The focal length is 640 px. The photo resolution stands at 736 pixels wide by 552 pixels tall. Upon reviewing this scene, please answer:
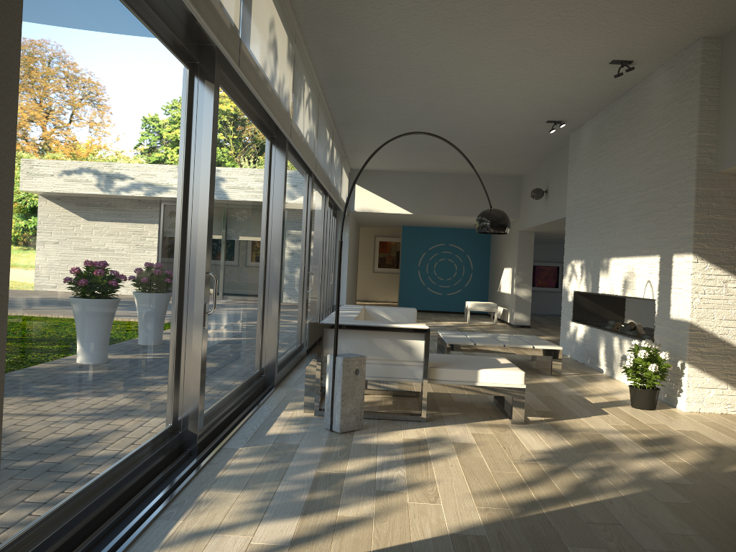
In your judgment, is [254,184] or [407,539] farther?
[254,184]

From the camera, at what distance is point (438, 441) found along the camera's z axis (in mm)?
3897

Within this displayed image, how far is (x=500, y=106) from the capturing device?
7.62 metres

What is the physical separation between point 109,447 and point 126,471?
0.20 m

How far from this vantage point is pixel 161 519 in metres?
2.53

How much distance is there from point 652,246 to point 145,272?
4763 millimetres

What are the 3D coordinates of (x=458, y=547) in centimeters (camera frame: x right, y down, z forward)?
(34, 105, 240)

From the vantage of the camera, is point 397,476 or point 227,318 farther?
point 227,318

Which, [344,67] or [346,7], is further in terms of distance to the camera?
[344,67]

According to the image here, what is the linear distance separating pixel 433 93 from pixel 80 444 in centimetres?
579

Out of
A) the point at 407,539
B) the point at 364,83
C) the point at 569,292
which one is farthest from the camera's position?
the point at 569,292

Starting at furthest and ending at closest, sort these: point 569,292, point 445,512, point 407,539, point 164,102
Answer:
point 569,292 → point 164,102 → point 445,512 → point 407,539

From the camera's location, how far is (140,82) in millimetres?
2775

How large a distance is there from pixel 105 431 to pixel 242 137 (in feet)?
7.66

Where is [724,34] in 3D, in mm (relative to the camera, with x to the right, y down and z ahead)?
(2867, -1872, 5121)

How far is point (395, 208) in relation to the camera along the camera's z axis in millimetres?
12955

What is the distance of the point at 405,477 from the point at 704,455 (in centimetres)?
199

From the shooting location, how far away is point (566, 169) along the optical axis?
9564 millimetres

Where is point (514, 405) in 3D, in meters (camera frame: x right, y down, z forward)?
(1.02, 0.96, 4.45)

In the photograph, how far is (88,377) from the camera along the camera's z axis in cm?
242

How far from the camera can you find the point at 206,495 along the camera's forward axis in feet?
9.23

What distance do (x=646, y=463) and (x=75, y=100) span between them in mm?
3417

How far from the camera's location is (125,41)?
2601 mm
